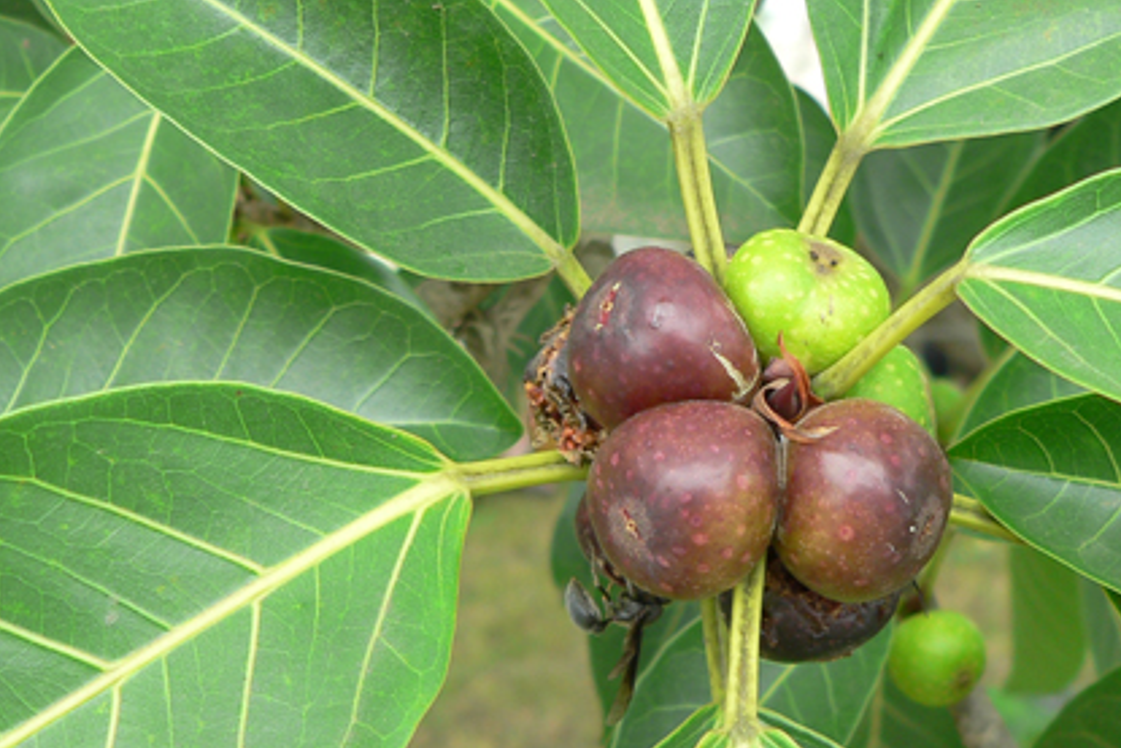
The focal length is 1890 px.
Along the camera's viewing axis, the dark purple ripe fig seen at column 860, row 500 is 178 millimeters out.
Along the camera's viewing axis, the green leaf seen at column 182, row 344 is 207 millimeters out.
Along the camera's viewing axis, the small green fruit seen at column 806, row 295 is 193 millimeters out.
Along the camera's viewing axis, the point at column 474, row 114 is 203 millimeters out.
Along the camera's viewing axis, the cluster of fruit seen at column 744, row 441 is 177 millimeters out.
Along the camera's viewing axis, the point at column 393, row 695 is 178 millimeters out.
